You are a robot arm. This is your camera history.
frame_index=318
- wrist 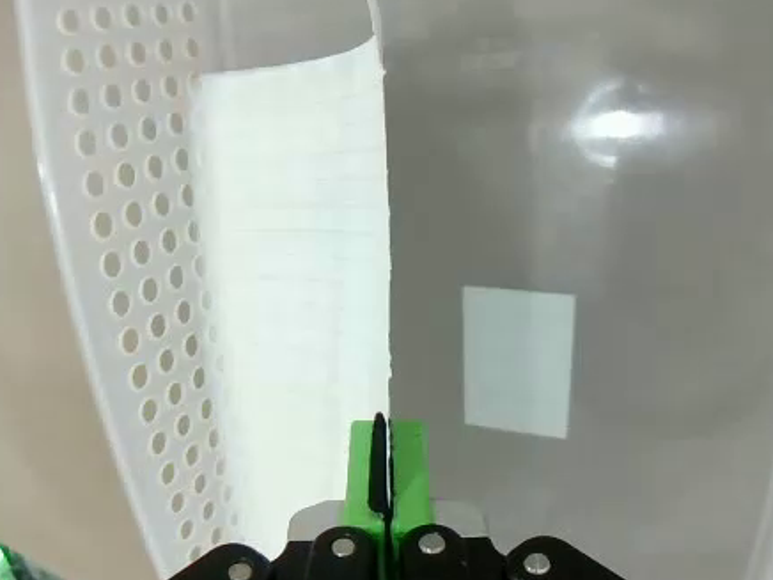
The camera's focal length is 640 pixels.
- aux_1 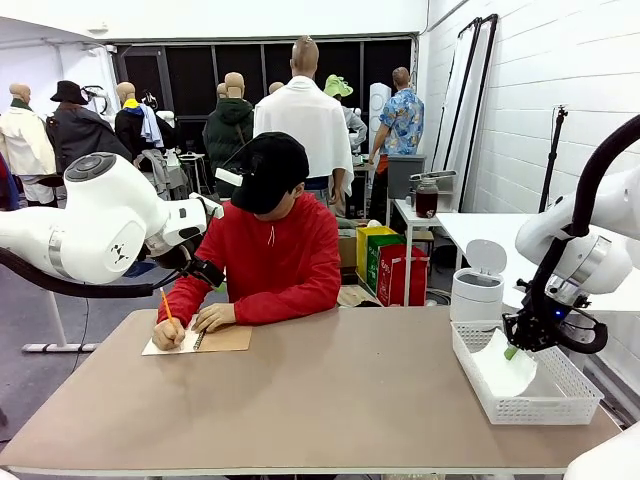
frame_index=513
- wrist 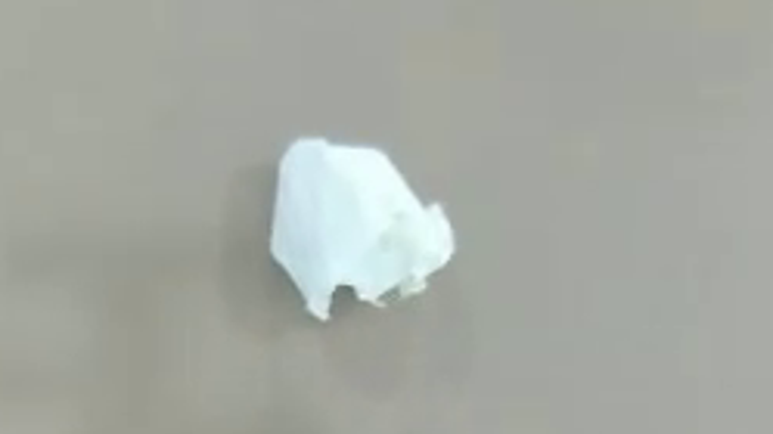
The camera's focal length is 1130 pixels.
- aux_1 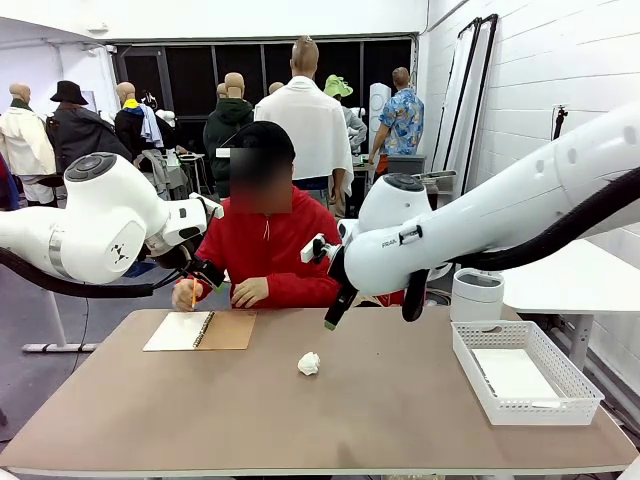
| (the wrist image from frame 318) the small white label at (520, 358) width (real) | 0.036 m |
